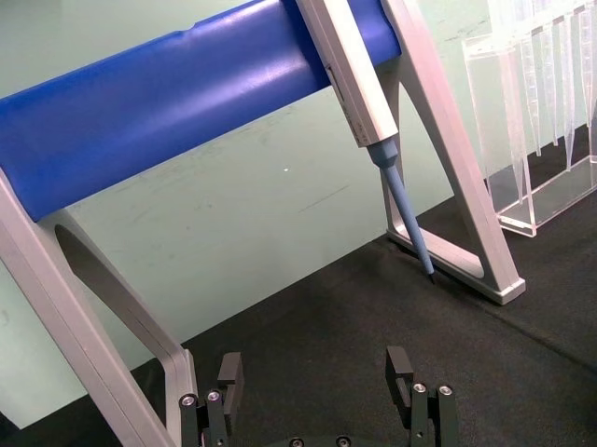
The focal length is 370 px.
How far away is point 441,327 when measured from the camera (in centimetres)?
29.9

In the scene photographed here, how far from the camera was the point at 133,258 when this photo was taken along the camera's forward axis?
661 millimetres

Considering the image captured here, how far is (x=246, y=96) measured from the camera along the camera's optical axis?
23.6 cm

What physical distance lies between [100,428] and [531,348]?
38.2cm

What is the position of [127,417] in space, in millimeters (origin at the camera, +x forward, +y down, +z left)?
(222, 122, 106)

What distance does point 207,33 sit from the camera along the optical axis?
0.749 ft

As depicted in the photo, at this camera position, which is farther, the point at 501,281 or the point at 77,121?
the point at 501,281

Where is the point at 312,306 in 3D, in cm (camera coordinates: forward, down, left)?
(38.6, 9.3, -1.2)

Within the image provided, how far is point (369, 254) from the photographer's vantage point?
0.426 meters

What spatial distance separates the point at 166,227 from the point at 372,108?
0.532 m

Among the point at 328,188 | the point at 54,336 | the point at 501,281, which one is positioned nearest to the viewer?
the point at 54,336

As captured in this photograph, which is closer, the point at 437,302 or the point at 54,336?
the point at 54,336

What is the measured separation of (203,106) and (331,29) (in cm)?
9.0

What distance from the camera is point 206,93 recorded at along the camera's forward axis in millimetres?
230

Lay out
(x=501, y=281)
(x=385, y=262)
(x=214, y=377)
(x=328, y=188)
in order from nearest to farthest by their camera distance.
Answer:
(x=501, y=281)
(x=214, y=377)
(x=385, y=262)
(x=328, y=188)

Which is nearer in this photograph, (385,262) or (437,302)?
(437,302)

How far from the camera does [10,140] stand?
0.207 metres

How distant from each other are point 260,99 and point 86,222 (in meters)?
0.510

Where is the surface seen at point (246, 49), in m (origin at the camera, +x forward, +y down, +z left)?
(0.234, -0.108, 0.034)

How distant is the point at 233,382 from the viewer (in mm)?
155

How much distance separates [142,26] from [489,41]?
19.64 inches

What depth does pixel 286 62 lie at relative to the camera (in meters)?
0.239

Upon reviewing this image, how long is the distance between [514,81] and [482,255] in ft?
0.484
